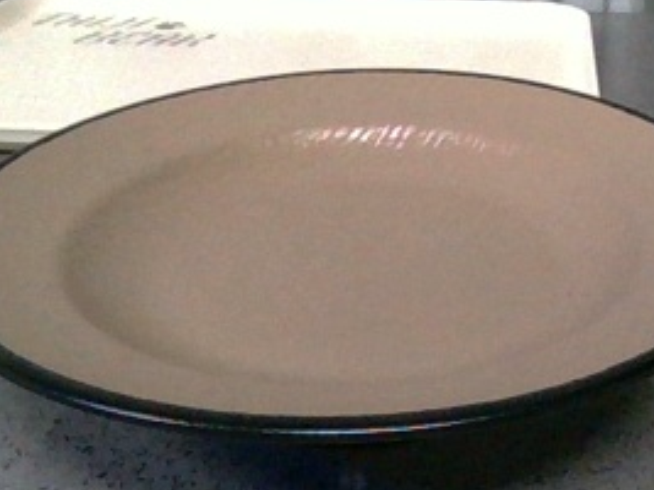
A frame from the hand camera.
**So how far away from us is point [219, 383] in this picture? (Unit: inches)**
8.3 inches.

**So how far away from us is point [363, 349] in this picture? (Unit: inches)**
10.7 inches.

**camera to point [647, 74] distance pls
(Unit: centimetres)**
54.7 centimetres.

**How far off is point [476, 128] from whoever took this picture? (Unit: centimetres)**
35.1 centimetres.

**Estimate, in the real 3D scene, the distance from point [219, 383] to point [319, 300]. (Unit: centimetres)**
8.5 centimetres.

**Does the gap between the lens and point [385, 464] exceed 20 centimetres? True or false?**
True.

